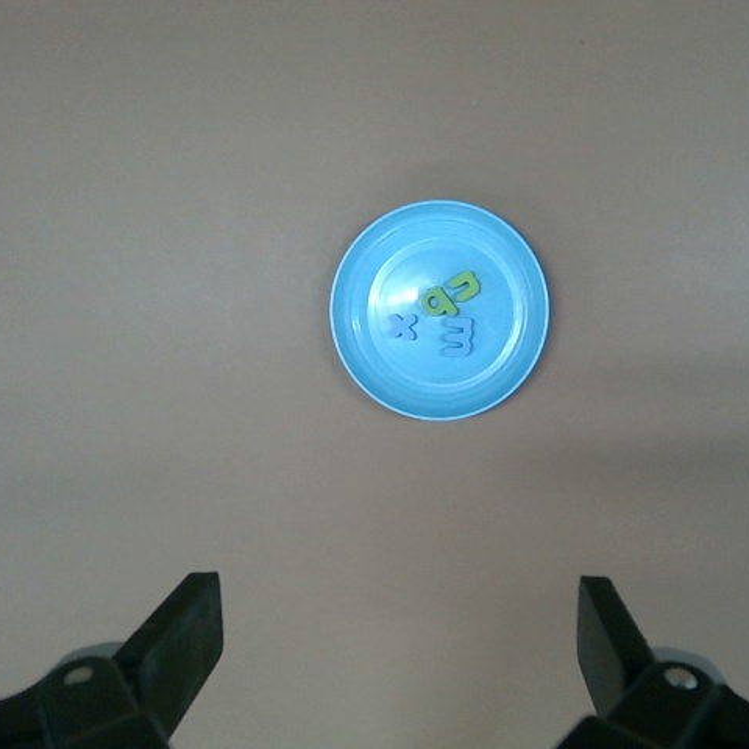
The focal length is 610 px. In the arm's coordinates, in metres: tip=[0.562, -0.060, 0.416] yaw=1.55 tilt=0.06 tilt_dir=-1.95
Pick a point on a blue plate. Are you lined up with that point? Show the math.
Blue plate: pixel (440, 303)
Spot straight below the gripper: (449, 419)
Gap right in the picture ≈ -0.007 m
Gap up in the picture ≈ 0.107 m
Picture right, in the arm's axes = (cos(yaw), sin(yaw)) = (cos(1.55), sin(1.55)) = (0.021, 1.000)
Picture up, in the arm's axes = (-sin(yaw), cos(yaw)) = (-1.000, 0.021)
Move = gap right × picture right + gap up × picture up = -0.007 × (0.021, 1.000) + 0.107 × (-1.000, 0.021) = (-0.107, -0.005) m
Target = tip + move = (0.562, -0.060) + (-0.107, -0.005) = (0.455, -0.065) m
Distance to move = √((-0.107)² + (-0.005)²) = 0.107 m
Lined up (within 0.02 m)? 0.107 ≥ 0.02, so no
